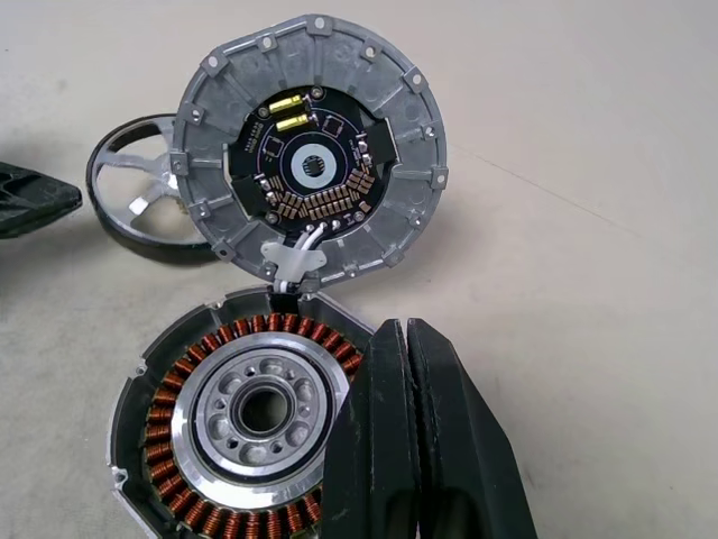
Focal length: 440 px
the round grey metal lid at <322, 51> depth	0.12 m
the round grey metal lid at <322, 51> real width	0.08 m
